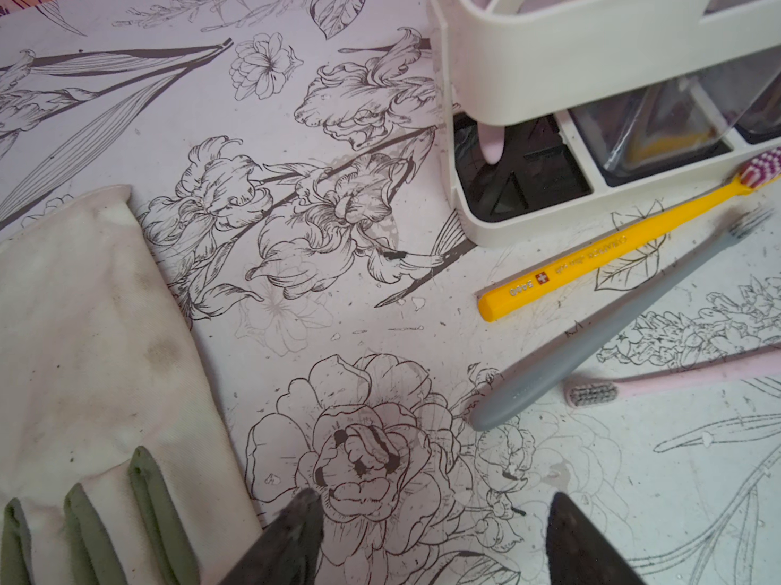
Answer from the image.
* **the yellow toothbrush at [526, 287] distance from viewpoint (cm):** 18
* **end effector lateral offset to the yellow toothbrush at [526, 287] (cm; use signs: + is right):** +5
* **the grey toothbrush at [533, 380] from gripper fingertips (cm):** 9
